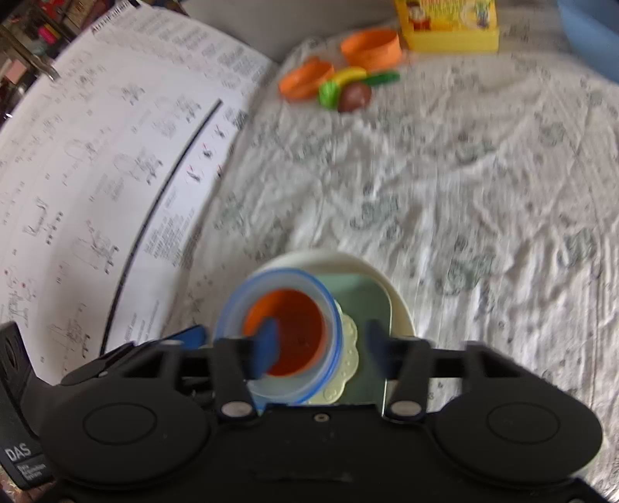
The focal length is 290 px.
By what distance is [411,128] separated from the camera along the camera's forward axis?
28.3cm

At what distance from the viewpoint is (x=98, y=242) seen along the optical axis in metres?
0.331

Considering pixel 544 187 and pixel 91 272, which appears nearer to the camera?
pixel 544 187

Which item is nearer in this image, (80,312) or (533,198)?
(533,198)

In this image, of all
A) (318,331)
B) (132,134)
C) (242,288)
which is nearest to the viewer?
(318,331)

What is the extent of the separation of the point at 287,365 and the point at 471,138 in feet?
0.883

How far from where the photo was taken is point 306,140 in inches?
13.61

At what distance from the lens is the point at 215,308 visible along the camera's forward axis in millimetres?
302

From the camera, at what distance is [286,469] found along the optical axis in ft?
0.131

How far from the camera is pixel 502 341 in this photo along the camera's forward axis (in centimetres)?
17.1

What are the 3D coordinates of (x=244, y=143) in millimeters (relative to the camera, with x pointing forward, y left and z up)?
(415, 119, 175)

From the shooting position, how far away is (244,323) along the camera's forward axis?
21.1cm

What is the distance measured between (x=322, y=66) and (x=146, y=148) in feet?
1.025

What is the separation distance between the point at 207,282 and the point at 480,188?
0.308 metres

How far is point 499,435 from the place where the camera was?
0.136 feet

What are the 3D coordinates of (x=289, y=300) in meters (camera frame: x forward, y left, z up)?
(0.208, 0.023, -0.033)

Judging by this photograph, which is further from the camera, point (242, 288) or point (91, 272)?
point (91, 272)

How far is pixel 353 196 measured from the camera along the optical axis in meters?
0.278

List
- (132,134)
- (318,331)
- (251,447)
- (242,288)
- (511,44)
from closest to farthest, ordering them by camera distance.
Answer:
1. (251,447)
2. (318,331)
3. (242,288)
4. (511,44)
5. (132,134)

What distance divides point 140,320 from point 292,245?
26.3 centimetres

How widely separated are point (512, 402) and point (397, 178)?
0.793 feet

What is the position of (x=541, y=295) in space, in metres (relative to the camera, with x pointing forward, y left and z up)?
(0.170, -0.167, -0.030)

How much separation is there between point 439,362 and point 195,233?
393 mm
